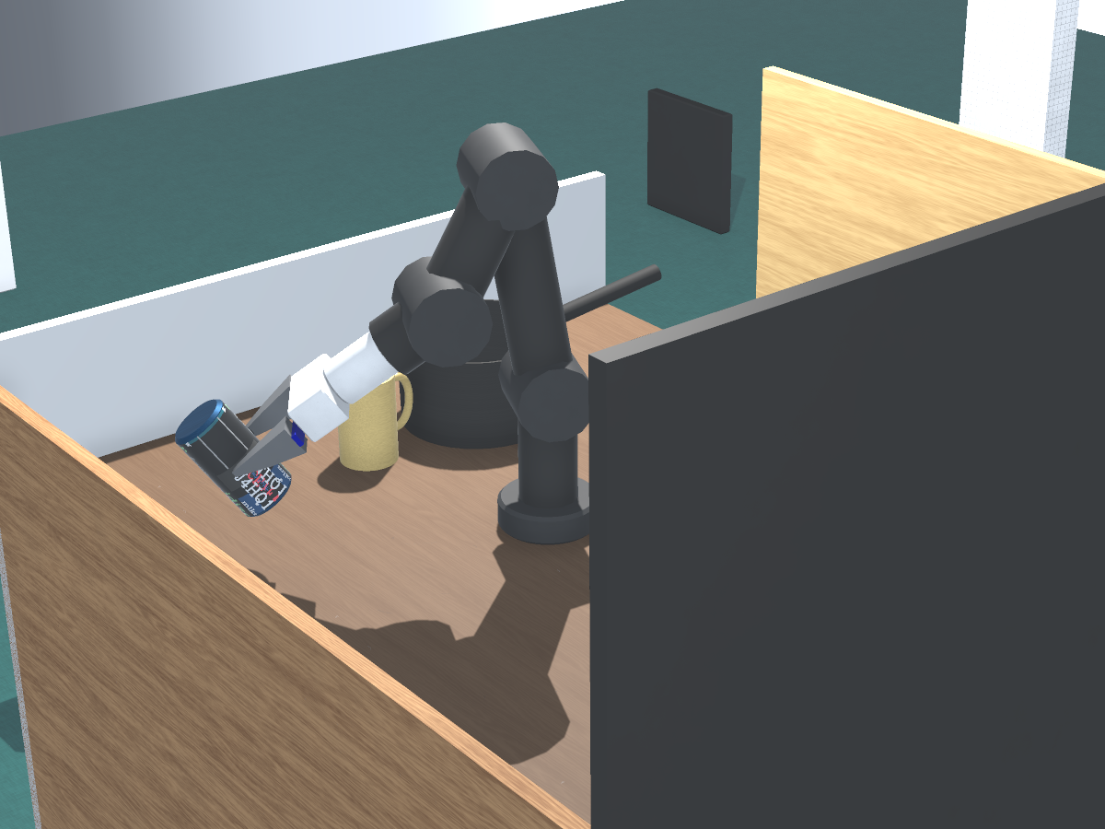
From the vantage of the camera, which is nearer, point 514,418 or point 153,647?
point 153,647

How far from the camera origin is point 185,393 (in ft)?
8.77

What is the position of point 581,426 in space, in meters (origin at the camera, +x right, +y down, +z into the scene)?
(0.032, 0.014, 2.367)

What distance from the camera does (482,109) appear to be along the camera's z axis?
6935mm

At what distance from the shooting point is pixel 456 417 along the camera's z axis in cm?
261.7

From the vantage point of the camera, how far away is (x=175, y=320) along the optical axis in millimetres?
2627

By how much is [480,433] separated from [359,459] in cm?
15.2

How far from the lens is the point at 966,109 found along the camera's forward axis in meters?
4.40

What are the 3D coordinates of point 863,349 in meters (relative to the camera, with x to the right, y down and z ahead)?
(0.239, -0.050, 1.667)

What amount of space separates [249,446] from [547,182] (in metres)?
0.42

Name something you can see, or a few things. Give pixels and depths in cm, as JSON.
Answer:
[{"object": "mug", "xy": [374, 427], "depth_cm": 256.1}]

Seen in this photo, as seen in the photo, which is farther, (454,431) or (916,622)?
(454,431)

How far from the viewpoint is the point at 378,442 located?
2570mm

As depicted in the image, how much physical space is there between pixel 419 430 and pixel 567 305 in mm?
250

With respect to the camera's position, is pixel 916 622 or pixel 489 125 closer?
pixel 916 622

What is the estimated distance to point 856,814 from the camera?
1.87 metres

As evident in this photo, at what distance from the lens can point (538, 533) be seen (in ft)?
7.89

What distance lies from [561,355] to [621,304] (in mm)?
3126
